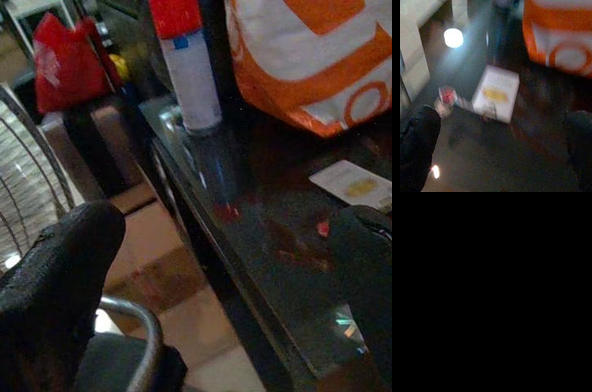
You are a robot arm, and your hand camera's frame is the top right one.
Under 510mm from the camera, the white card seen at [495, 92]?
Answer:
yes
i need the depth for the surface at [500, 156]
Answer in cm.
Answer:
about 22.8cm
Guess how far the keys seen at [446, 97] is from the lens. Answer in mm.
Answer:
about 269mm
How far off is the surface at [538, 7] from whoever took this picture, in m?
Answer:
about 0.270m
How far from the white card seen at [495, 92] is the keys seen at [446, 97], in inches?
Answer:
about 2.8in
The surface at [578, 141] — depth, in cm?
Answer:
about 8.7cm
